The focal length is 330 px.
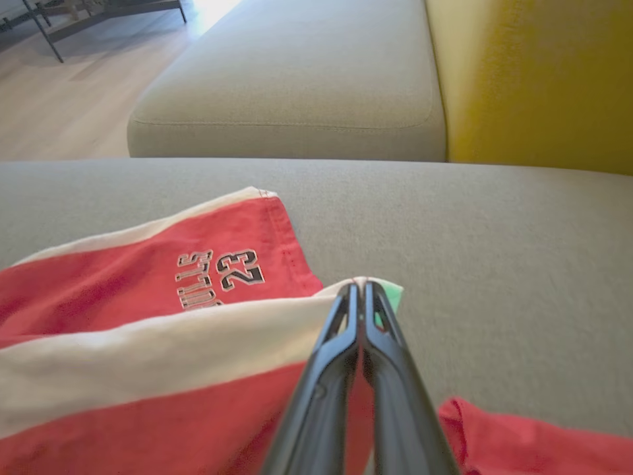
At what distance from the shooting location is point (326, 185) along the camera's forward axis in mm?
356

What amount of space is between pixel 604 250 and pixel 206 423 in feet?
1.13

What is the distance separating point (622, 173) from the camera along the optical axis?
0.44m

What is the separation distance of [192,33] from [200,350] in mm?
2321

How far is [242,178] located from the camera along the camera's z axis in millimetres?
384

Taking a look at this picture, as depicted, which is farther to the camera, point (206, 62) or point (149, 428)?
point (206, 62)

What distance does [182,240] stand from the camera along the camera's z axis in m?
0.27

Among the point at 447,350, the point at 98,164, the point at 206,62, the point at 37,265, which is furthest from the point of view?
the point at 206,62

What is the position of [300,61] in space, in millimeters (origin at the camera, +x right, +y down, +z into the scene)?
(-28, -332, 646)

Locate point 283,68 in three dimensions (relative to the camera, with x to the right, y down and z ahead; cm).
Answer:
(-5.7, -30.9, 62.8)

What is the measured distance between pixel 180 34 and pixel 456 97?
6.666 feet

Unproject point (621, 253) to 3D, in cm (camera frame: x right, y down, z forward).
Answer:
(27.7, 1.3, 26.0)

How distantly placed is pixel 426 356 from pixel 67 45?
2655 mm

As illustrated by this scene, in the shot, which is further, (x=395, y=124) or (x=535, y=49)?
(x=395, y=124)

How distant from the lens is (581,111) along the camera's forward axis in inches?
15.65

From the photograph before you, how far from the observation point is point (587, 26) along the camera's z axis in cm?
33.7

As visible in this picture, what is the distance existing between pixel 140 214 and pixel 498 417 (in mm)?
355

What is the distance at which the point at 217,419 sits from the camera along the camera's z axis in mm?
162

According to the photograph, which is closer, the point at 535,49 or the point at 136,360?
the point at 136,360

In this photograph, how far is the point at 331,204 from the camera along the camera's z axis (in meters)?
0.33

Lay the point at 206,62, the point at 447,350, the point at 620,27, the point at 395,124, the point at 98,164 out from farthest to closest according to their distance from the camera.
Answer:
the point at 206,62 → the point at 395,124 → the point at 98,164 → the point at 620,27 → the point at 447,350

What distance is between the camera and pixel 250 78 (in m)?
0.61

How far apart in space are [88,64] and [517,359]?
2.30 meters
